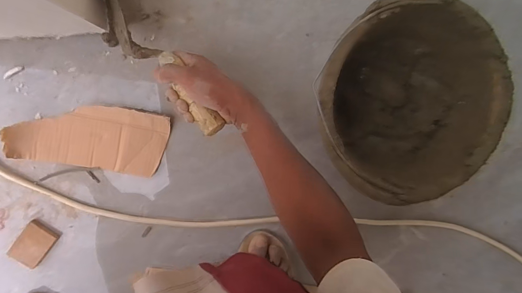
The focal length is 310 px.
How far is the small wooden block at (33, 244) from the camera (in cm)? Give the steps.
Endpoints: (47, 225), (19, 262)
Real size ≈ 7.7 cm
Size in pixels = √((47 − 19)² + (262 − 225)²) = 46 px
Depth = focal length × real size / size in pixels = 310 × 7.7 / 46 = 51.9 cm
